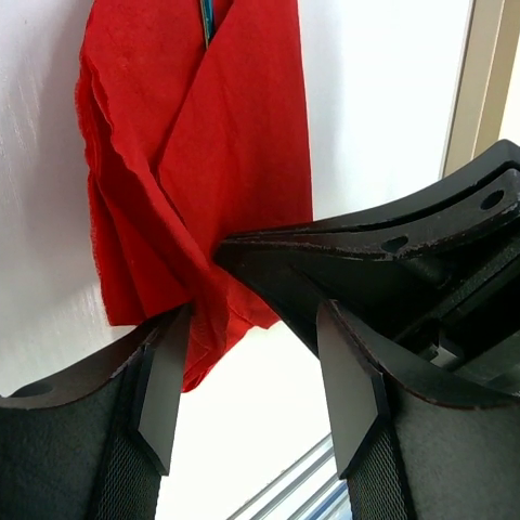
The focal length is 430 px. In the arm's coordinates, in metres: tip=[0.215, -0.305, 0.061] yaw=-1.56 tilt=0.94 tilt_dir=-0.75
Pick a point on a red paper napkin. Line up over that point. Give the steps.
Red paper napkin: pixel (194, 130)
Where the gripper would land: (176, 284)
Gap right in the image: about 0.007 m
Gap up in the image: about 0.063 m
Image right, in the arm's axes = (cos(yaw), sin(yaw)) = (cos(-1.56), sin(-1.56)) = (0.011, -1.000)
Image up, in the arm's axes = (-sin(yaw), cos(yaw)) = (1.000, 0.011)
Move = gap right * image right + gap up * image up = 0.007 * (0.011, -1.000) + 0.063 * (1.000, 0.011) = (0.063, -0.006) m
New position = tip + move = (0.215, -0.305) + (0.063, -0.006) = (0.278, -0.311) m
Length of the move = sqrt(0.063^2 + (-0.006)^2) = 0.063 m
Lined up before moving (within 0.02 m)? 0.063 >= 0.02, so no
